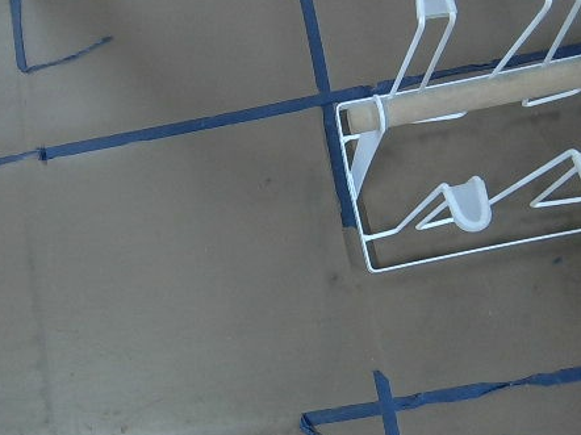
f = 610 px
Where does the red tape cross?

There's no red tape; the tape is blue

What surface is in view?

A plain brownish-grey flat surface

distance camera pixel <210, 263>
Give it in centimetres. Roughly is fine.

Around 47cm

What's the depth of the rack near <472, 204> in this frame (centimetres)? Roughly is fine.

Around 31cm

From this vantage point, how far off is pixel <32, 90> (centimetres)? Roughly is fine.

Around 50cm

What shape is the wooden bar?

A long, round cylinder

